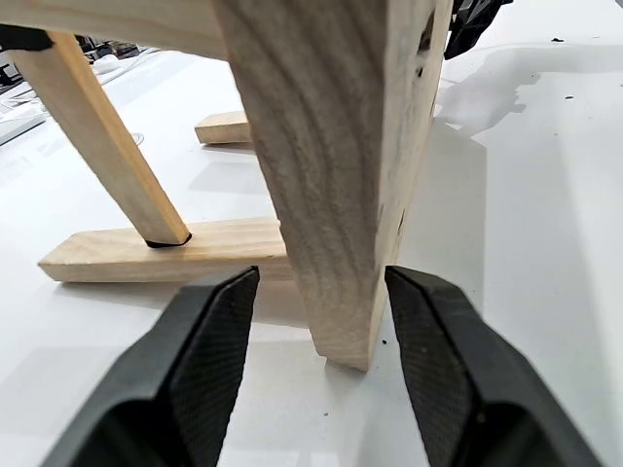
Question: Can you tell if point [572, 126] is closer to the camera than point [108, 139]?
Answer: no

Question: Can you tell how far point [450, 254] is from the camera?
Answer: Its depth is about 0.162 meters.

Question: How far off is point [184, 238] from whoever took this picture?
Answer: Maybe 0.174 meters.

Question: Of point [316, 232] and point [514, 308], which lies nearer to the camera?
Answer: Point [316, 232] is nearer the lens.

